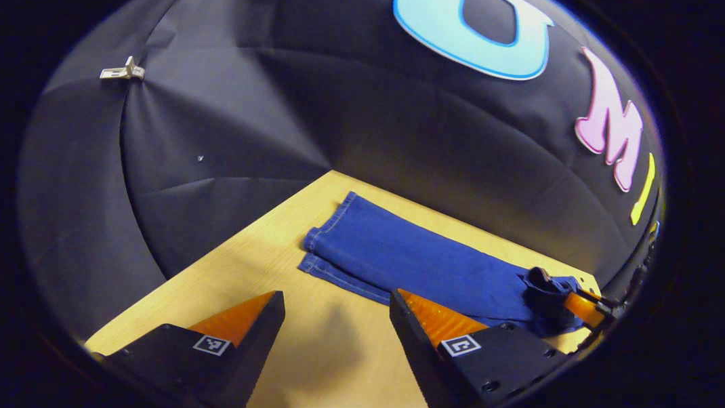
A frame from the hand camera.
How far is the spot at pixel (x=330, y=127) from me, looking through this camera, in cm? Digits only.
42.8
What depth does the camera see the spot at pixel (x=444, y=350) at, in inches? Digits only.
2.7
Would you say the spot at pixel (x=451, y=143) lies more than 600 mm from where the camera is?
No
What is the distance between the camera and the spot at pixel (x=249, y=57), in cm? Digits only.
31.5
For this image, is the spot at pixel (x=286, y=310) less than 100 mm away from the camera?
No
